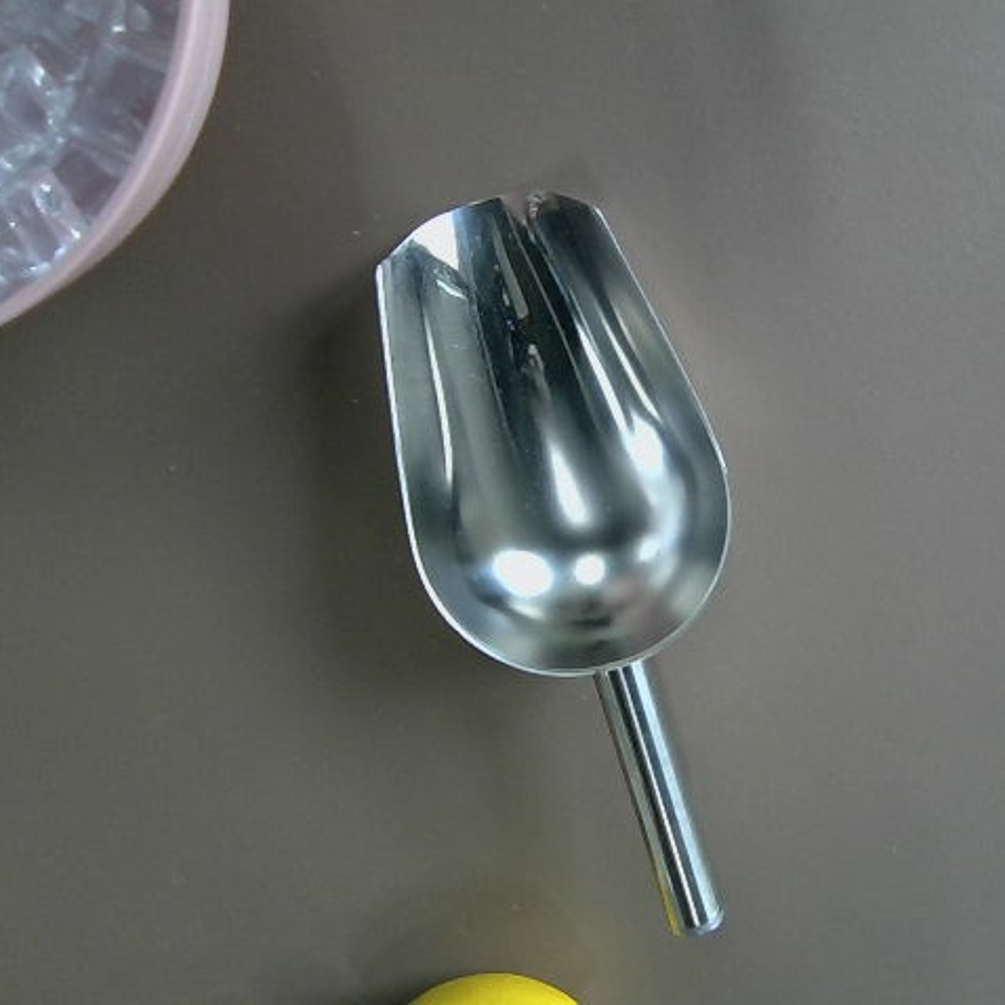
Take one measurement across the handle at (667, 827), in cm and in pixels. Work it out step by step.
Actual size ~ 9.1 cm
Endpoints: (618, 668), (701, 933)
Size in the image = sqrt((701 - 618)**2 + (933 - 668)**2) = 278 px
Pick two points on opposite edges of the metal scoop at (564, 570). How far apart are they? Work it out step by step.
Actual size ~ 9.1 cm
Endpoints: (427, 590), (724, 548)
Size in the image = sqrt((724 - 427)**2 + (590 - 548)**2) = 300 px
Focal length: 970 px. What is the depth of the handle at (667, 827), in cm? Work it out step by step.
Distance from the camera = focal length * actual size / size in the image = 970 * 9.1 / 278 = 31.8 cm
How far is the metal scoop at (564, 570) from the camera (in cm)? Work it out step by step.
Distance from the camera = focal length * actual size / size in the image = 970 * 9.1 / 300 = 29.4 cm
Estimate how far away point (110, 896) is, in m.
0.36
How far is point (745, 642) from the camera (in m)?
0.35
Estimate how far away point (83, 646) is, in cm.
33.4
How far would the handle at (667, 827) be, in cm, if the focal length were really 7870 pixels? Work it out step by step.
Distance from the camera = focal length * actual size / size in the image = 7870 * 9.1 / 278 = 257.6 cm
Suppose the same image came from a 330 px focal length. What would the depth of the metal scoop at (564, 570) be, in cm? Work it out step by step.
Distance from the camera = focal length * actual size / size in the image = 330 * 9.1 / 300 = 10.0 cm
